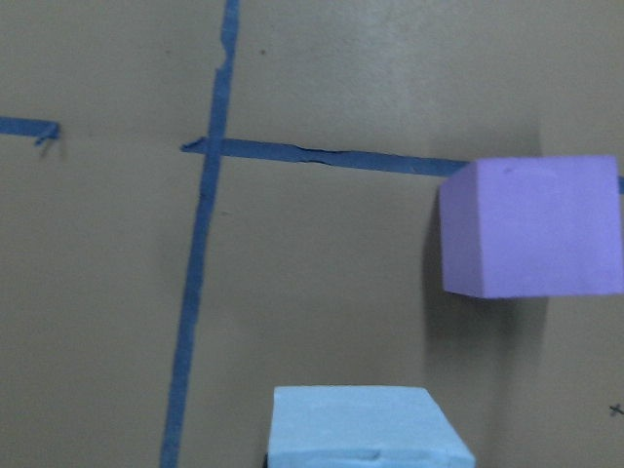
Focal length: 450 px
Operator: What depth does the camera see point (329, 281) at? I need it in centimeters. Roughly is fine.
Robot: Roughly 24 cm.
Operator: What's the distance from my viewpoint to point (167, 334)? I need it in centimeters. Roughly is fine.
Robot: Its depth is about 25 cm.
Operator: Tell me how far it is between point (421, 141) and point (475, 59). I need it in centimeters. Roughly is fine.
Robot: About 6 cm.
Operator: the depth at point (462, 303)? I need it in centimeters. Roughly is fine.
Robot: Depth: 24 cm.
